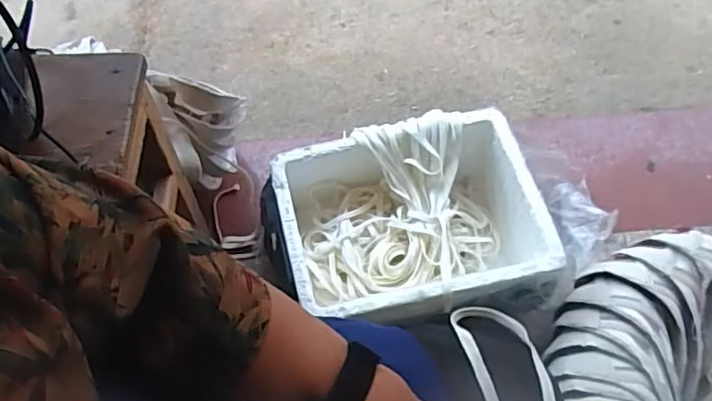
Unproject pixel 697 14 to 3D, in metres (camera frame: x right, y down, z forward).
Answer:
(0.669, -0.369, 1.279)

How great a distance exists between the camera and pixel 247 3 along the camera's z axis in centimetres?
126.4

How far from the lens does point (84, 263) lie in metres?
0.290

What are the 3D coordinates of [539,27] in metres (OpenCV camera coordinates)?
(0.357, -0.343, 1.241)

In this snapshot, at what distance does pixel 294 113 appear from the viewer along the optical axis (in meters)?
1.098

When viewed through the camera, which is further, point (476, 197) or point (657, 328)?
point (476, 197)

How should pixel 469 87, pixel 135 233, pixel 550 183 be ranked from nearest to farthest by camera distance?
pixel 135 233, pixel 550 183, pixel 469 87

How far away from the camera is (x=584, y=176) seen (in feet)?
3.280

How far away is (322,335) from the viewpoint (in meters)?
0.384

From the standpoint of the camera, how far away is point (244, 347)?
35.1cm

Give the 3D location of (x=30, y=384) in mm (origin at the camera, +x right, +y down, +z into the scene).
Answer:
(-129, 73, 226)

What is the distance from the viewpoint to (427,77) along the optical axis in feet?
3.763

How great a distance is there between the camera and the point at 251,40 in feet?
3.951

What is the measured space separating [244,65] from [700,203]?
2.681 ft

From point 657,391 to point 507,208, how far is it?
0.276 m

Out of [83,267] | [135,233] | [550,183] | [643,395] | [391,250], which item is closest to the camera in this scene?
[83,267]

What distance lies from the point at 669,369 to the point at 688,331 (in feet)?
0.225

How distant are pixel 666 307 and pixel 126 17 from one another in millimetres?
1124

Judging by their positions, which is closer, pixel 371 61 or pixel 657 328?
pixel 657 328

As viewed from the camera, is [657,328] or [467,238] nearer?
[657,328]

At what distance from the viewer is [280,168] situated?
849 millimetres

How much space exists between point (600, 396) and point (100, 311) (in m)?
0.627

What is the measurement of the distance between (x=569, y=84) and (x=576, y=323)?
0.509m
